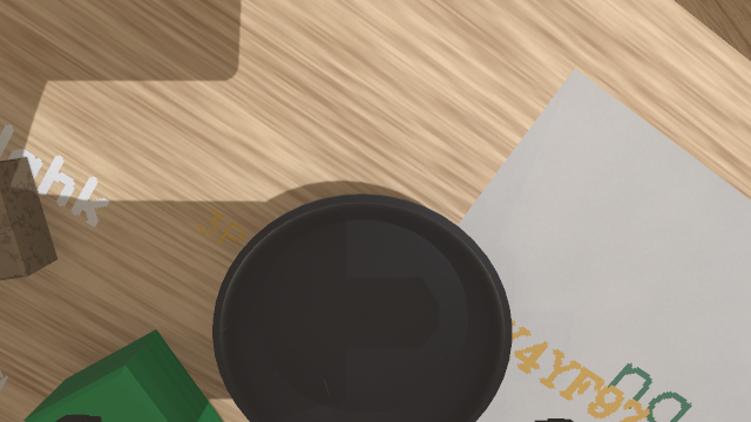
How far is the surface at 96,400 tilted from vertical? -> 90°
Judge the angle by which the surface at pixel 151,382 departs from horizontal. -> 90°
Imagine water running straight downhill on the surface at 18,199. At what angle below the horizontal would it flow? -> 90°
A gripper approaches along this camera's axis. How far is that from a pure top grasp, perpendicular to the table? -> 14°
